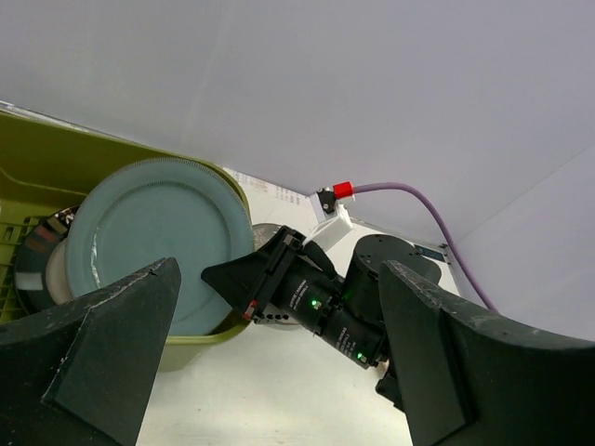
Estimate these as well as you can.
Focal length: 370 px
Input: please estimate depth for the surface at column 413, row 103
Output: About 72.0 cm
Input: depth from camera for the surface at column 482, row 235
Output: About 99.8 cm
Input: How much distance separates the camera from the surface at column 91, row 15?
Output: About 56.4 cm
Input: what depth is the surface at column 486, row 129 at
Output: About 77.3 cm
